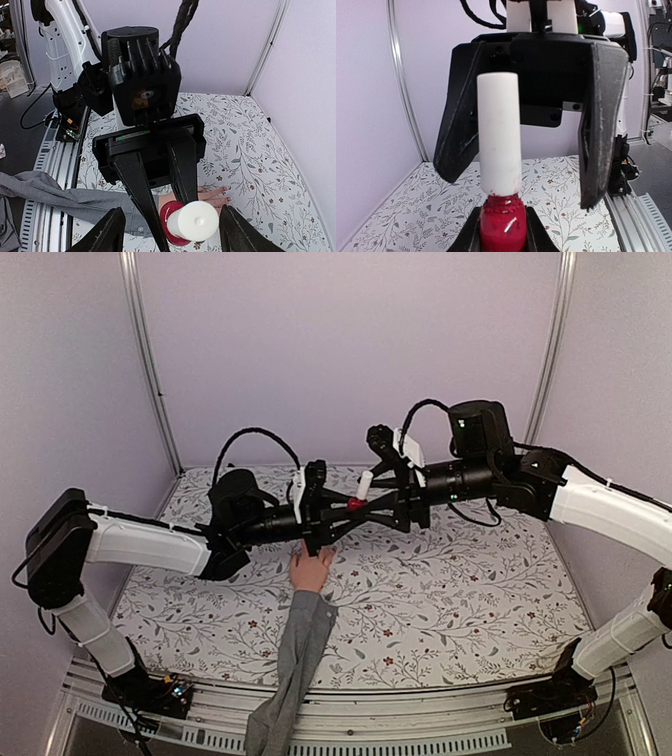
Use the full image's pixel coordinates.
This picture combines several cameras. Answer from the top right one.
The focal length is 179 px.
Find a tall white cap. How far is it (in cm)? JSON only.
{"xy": [498, 136], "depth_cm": 6.1}
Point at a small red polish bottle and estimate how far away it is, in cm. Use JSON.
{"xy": [501, 223], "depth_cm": 6.0}
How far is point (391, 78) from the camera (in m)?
0.652
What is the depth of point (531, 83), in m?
0.119
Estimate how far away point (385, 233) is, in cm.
36.7
